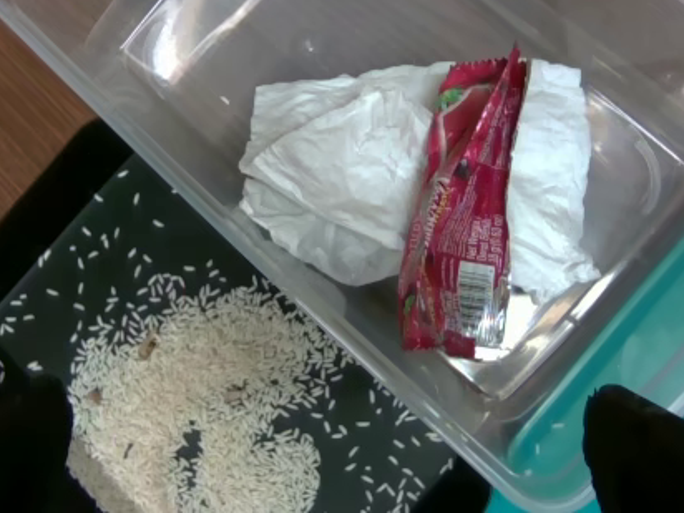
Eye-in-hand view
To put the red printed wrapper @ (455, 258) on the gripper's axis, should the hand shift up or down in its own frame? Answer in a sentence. For pointing at the red printed wrapper @ (455, 258), the required vertical shift in gripper coordinates is down.
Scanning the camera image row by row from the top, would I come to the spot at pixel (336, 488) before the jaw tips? No.
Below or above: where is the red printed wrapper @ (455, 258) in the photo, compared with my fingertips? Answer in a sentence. The red printed wrapper @ (455, 258) appears above the fingertips in the photo.
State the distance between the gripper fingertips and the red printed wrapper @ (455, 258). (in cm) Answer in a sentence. The red printed wrapper sits 15.6 cm from the gripper's fingertips.
